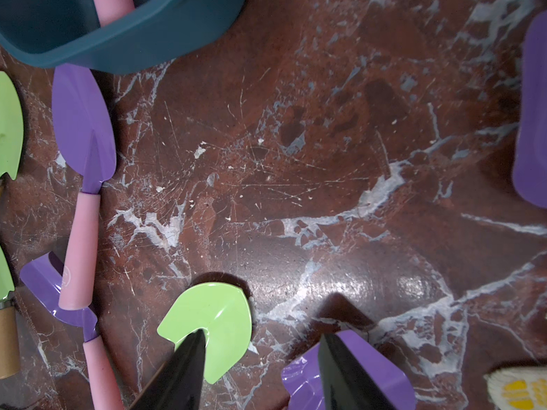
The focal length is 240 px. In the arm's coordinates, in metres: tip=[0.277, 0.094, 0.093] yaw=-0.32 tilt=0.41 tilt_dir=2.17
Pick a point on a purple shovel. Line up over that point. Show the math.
Purple shovel: at (81, 119)
Going straight down, the gripper lands at: (300, 256)
Offset right in the image ≈ -0.195 m
Offset up in the image ≈ 0.096 m
Image right, in the arm's axes = (cos(yaw), sin(yaw)) = (cos(-0.32), sin(-0.32)) = (0.949, -0.315)
Image up, in the arm's axes = (-sin(yaw), cos(yaw)) = (0.315, 0.949)
Move = offset right · image right + offset up · image up = -0.195 · (0.949, -0.315) + 0.096 · (0.315, 0.949) = (-0.155, 0.153) m
New position = tip + move = (0.277, 0.094) + (-0.155, 0.153) = (0.122, 0.247) m
Length of the move = √((-0.155)² + 0.153²) = 0.218 m
Lined up already (within 0.02 m)? 0.218 ≥ 0.02, so no
